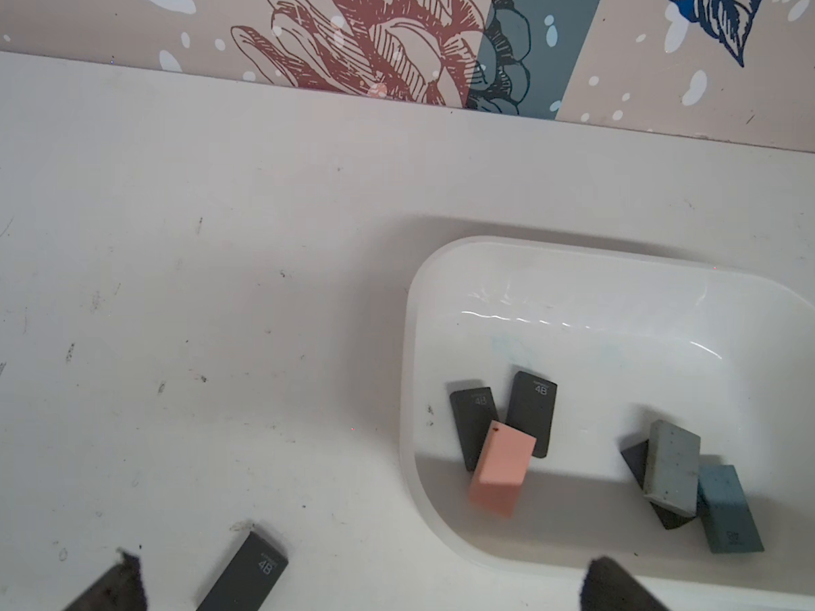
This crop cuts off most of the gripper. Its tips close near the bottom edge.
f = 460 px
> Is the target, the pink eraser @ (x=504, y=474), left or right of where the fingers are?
right
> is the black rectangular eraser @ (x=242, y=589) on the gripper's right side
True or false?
false
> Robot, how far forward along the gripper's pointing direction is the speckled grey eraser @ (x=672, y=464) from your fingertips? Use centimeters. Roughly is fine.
13 cm
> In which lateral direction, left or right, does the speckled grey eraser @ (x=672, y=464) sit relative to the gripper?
right
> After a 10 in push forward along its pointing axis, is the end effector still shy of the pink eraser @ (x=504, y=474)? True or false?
false
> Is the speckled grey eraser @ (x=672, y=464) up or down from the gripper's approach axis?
down
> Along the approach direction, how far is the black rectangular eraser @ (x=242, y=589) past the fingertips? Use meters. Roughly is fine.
0.09 m
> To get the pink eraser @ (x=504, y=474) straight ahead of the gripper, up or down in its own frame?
down
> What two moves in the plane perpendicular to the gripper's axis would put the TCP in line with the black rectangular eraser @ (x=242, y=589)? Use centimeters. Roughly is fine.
6 cm to the left, then 13 cm down
